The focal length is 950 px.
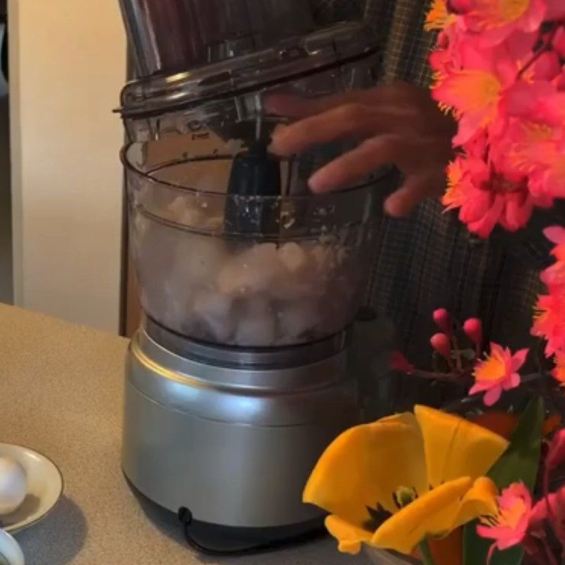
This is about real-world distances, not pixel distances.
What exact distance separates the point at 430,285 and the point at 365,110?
33 cm

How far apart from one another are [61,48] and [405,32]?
1.20m

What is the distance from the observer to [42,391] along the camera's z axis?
3.18 feet

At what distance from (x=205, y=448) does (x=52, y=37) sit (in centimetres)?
142

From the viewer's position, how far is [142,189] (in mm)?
774

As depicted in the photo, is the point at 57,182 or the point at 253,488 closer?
the point at 253,488

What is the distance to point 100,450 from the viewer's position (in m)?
0.87

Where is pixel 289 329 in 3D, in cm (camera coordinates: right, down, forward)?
(1, 4, 73)

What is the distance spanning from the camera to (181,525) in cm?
76

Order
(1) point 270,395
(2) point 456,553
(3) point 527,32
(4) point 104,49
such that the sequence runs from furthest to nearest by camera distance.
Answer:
(4) point 104,49, (1) point 270,395, (2) point 456,553, (3) point 527,32

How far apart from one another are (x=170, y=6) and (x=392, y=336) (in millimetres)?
328

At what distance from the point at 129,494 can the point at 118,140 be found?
1.26 metres

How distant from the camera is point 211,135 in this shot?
0.78 meters

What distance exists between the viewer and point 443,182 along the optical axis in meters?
0.57

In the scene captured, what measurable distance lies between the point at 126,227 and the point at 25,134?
0.99ft

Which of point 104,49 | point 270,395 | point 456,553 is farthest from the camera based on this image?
point 104,49

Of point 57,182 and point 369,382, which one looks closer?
point 369,382

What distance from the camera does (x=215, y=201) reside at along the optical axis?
73 centimetres

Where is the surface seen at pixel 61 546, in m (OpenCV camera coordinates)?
(-0.17, 0.21, 0.74)

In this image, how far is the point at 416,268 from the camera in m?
0.93

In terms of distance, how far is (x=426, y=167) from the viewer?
58 cm

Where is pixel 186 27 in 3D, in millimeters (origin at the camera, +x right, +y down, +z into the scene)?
(-78, -206, 766)

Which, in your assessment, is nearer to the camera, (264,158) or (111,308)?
(264,158)
